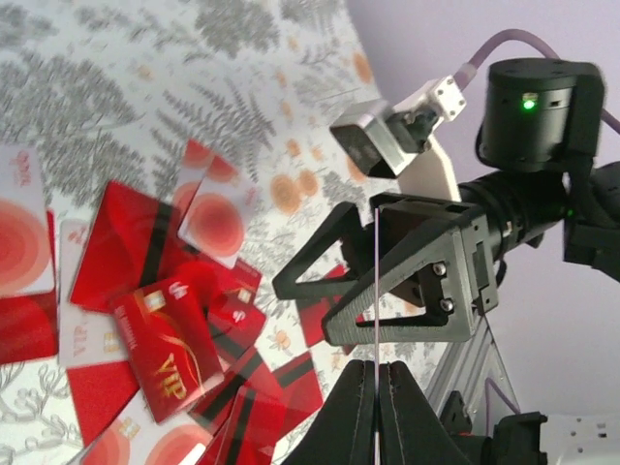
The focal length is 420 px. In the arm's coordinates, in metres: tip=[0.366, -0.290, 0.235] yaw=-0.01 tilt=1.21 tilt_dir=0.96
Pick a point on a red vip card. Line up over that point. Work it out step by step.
Red vip card: at (158, 314)
Going straight down, the gripper lands at: (14, 409)
Offset right in the image ≈ 0.060 m
Offset up in the image ≈ 0.060 m
Image right, in the arm's axes = (cos(yaw), sin(yaw)) = (cos(-0.01), sin(-0.01)) = (1.000, -0.010)
Image up, in the arm's axes = (-sin(yaw), cos(yaw)) = (0.010, 1.000)
Move = offset right × image right + offset up × image up = 0.060 × (1.000, -0.010) + 0.060 × (0.010, 1.000) = (0.061, 0.059) m
Target = tip + move = (0.366, -0.290) + (0.061, 0.059) = (0.427, -0.231) m
Length of the move = √(0.061² + 0.059²) = 0.085 m
Lined up already (within 0.02 m)? 0.085 ≥ 0.02, so no
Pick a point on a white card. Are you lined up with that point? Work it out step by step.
White card: at (4, 242)
Going straight down, the gripper lands at: (14, 409)
Offset right in the image ≈ -0.031 m
Offset up in the image ≈ 0.081 m
Image right, in the arm's axes = (cos(yaw), sin(yaw)) = (cos(-0.01), sin(-0.01)) = (1.000, -0.010)
Image up, in the arm's axes = (-sin(yaw), cos(yaw)) = (0.010, 1.000)
Move = offset right × image right + offset up × image up = -0.031 × (1.000, -0.010) + 0.081 × (0.010, 1.000) = (-0.030, 0.081) m
Target = tip + move = (0.366, -0.290) + (-0.030, 0.081) = (0.336, -0.209) m
Length of the move = √((-0.030)² + 0.081²) = 0.086 m
Lined up (within 0.02 m)? 0.086 ≥ 0.02, so no
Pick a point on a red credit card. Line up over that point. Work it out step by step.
Red credit card: at (136, 254)
Going straight down, the gripper lands at: (14, 409)
Offset right in the image ≈ 0.037 m
Offset up in the image ≈ 0.096 m
Image right, in the arm's axes = (cos(yaw), sin(yaw)) = (cos(-0.01), sin(-0.01)) = (1.000, -0.010)
Image up, in the arm's axes = (-sin(yaw), cos(yaw)) = (0.010, 1.000)
Move = offset right × image right + offset up × image up = 0.037 × (1.000, -0.010) + 0.096 × (0.010, 1.000) = (0.038, 0.096) m
Target = tip + move = (0.366, -0.290) + (0.038, 0.096) = (0.404, -0.194) m
Length of the move = √(0.038² + 0.096²) = 0.103 m
Lined up already (within 0.02 m)? 0.103 ≥ 0.02, so no
